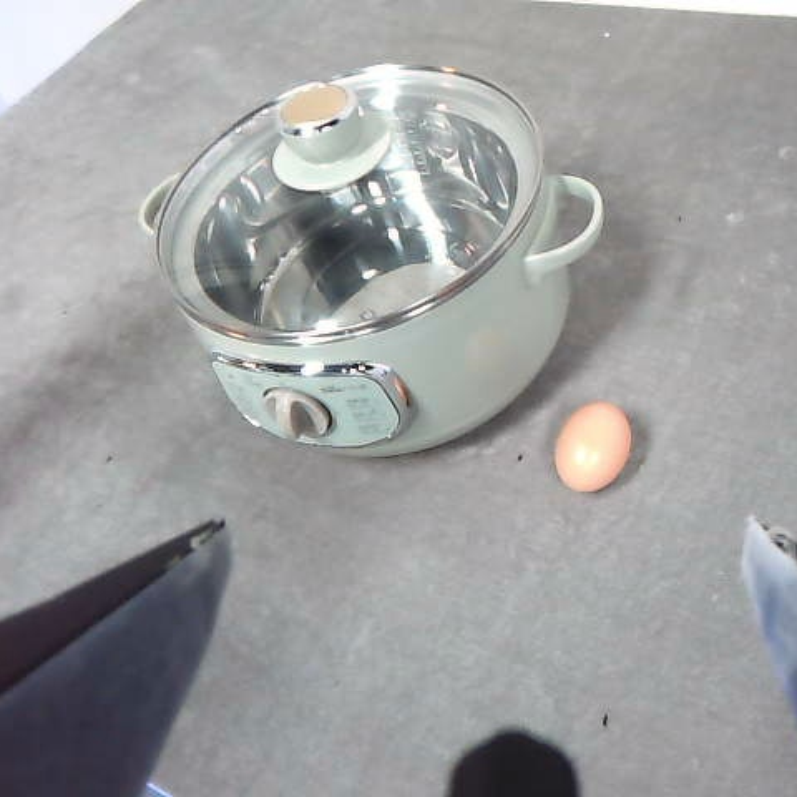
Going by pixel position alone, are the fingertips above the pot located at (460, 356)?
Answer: No.
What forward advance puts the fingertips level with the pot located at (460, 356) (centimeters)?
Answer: Estimated 28.3 cm.
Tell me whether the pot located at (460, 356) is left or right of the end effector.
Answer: Pretty sure it's left.
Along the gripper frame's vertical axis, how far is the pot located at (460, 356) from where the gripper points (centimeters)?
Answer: It's 5.8 cm down.
